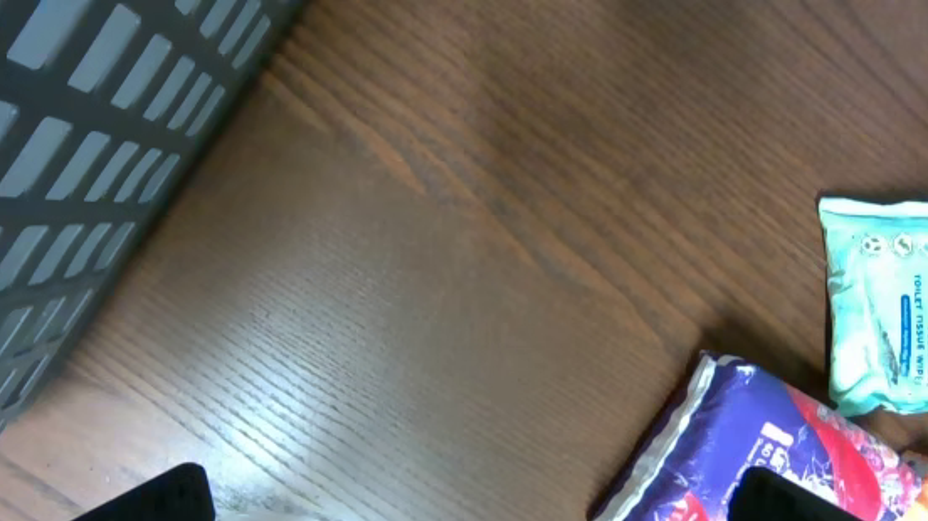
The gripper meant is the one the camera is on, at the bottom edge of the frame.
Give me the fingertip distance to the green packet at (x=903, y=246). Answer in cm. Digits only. 31.4
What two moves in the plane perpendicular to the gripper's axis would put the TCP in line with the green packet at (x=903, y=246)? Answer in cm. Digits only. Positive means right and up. 23.5, -2.8
